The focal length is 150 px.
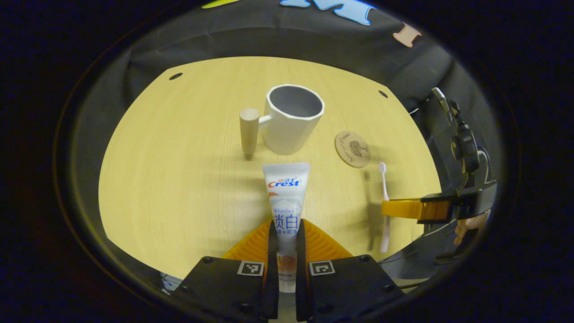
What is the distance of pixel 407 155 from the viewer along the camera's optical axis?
0.286 meters

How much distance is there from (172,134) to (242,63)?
31.7 cm

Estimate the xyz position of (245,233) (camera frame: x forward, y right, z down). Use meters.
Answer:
(0.156, -0.053, 0.102)

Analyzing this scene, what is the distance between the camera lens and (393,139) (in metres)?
0.292

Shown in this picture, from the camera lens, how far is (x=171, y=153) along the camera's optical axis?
174 millimetres

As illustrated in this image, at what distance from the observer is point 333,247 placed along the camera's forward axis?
8.7cm

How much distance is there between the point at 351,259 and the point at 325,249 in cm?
2.7

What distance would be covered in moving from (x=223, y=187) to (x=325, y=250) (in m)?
0.150

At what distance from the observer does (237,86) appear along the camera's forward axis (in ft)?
0.850

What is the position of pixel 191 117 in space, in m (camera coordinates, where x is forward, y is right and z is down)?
(0.207, -0.176, -0.094)

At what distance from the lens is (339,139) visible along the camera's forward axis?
9.45 inches

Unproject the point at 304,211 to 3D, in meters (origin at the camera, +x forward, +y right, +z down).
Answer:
(0.183, 0.024, 0.076)

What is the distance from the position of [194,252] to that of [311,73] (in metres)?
0.534

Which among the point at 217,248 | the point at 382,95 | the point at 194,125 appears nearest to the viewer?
the point at 217,248

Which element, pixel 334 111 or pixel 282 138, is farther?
pixel 334 111

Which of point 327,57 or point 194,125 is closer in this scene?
point 194,125

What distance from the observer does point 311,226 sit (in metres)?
0.125

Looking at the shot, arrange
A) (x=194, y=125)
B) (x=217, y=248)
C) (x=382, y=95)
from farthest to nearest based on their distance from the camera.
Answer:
(x=382, y=95) → (x=194, y=125) → (x=217, y=248)

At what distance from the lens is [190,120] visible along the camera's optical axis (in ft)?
0.673

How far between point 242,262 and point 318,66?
568 millimetres

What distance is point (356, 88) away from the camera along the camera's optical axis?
14.17 inches

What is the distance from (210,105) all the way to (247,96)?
7.7cm

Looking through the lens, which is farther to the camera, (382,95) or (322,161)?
(382,95)
